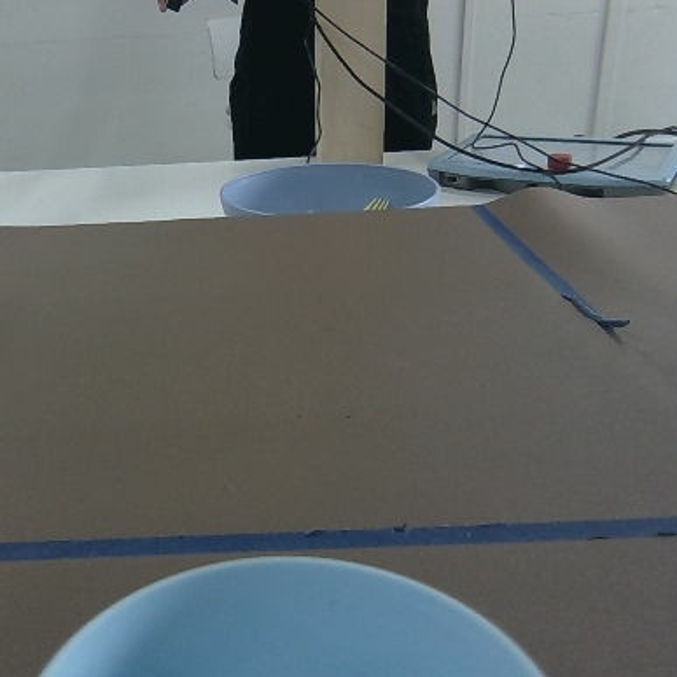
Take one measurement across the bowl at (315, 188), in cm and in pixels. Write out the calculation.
Physical size ~ 19.6 cm
Opposite edges: (220, 193), (433, 181)
Size in the image = sqrt((433 - 220)**2 + (193 - 181)**2) = 213 px
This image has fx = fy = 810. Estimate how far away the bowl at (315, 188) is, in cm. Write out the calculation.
Depth = focal length * physical size / size in the image = 810 * 19.6 / 213 = 74.5 cm
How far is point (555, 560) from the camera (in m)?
0.266
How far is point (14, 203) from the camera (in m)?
1.126
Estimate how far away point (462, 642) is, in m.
0.139
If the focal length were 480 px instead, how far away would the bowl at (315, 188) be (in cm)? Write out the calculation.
Depth = focal length * physical size / size in the image = 480 * 19.6 / 213 = 44.2 cm
